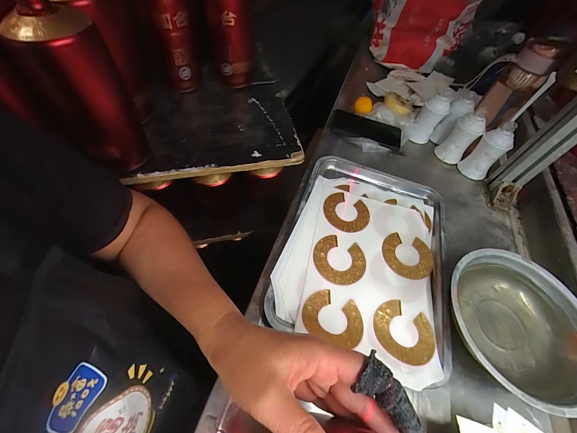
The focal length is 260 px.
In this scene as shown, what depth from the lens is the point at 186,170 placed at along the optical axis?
0.382 m

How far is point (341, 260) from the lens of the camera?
41.0 centimetres

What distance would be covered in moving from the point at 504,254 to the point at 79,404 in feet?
1.748

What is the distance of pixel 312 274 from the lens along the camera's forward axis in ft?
1.279

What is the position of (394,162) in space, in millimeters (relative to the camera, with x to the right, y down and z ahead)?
(236, -122, 575)

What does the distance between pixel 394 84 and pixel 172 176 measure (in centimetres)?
69.9

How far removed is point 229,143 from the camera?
42.8 cm

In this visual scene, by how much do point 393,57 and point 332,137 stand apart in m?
0.469

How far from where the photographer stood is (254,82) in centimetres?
52.2

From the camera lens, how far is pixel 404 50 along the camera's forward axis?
79.5 centimetres

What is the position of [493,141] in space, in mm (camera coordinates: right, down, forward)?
(406, -149, 509)

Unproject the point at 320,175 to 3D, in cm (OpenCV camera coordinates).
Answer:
(6.1, -7.8, 49.4)

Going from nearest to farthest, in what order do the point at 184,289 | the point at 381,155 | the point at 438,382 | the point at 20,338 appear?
1. the point at 20,338
2. the point at 184,289
3. the point at 438,382
4. the point at 381,155

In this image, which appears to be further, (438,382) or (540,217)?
(540,217)

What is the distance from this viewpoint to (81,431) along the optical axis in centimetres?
17.9

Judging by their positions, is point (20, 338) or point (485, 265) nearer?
point (20, 338)

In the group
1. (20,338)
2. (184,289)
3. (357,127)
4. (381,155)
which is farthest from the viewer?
(357,127)

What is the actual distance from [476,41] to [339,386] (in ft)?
4.544

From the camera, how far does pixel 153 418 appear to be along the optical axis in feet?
0.814

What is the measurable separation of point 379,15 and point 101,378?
1.010 metres

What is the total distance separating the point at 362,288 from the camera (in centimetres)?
38.6

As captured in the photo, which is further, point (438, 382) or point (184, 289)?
point (438, 382)

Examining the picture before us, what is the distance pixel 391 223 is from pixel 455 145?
27.3 cm
